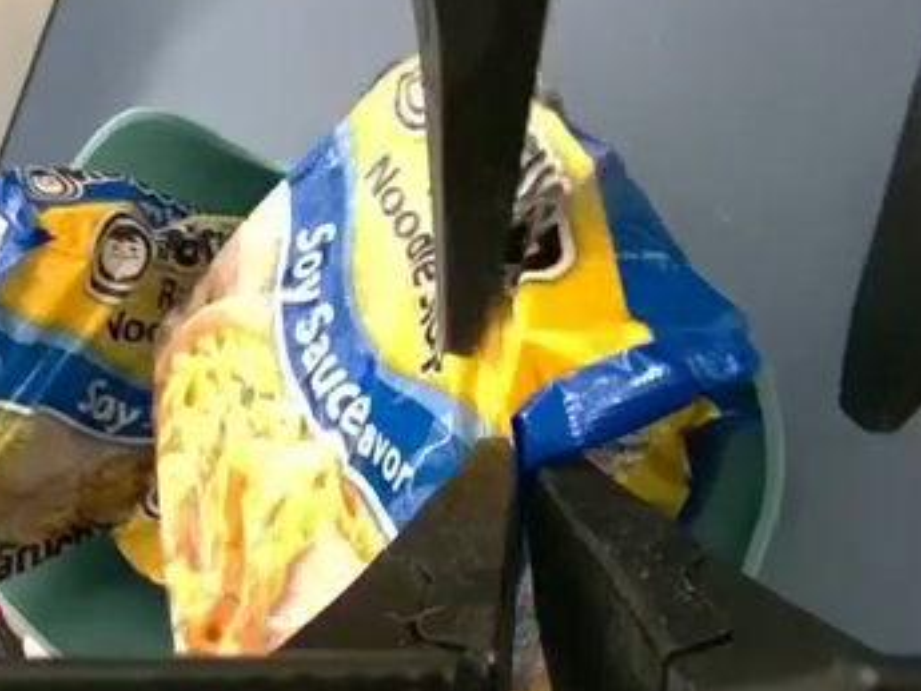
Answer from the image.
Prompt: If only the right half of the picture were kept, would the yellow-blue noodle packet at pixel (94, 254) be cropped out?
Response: yes

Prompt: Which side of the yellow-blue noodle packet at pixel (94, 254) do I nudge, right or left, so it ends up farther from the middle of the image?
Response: right

